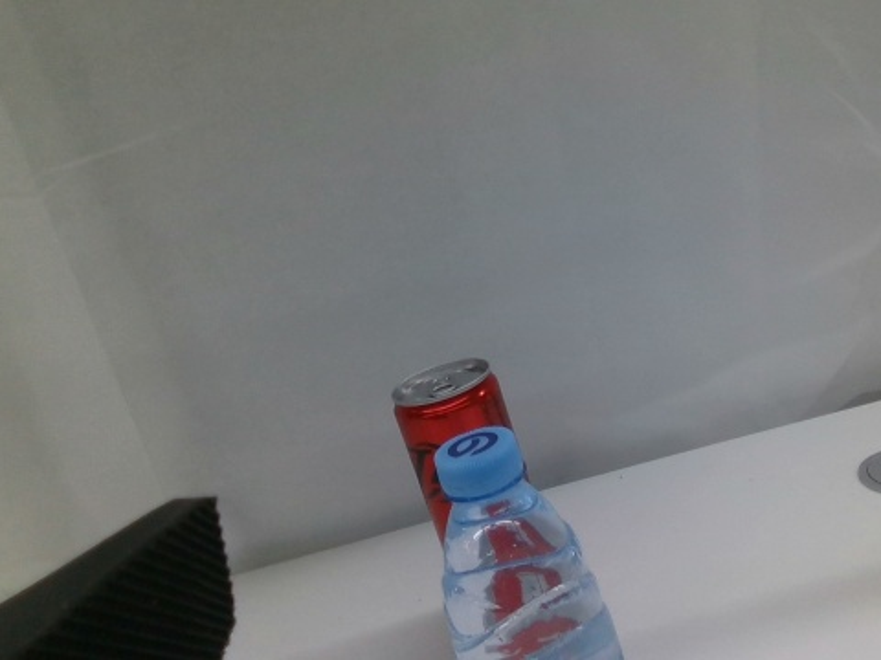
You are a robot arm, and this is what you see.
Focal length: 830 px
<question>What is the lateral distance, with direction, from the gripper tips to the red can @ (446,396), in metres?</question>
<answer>Best guess: 0.054 metres to the left.</answer>
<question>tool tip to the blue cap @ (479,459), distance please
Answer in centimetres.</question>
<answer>Around 17.8 centimetres, I'd say.</answer>
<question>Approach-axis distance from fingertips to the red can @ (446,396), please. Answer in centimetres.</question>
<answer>Close to 28.1 centimetres.</answer>
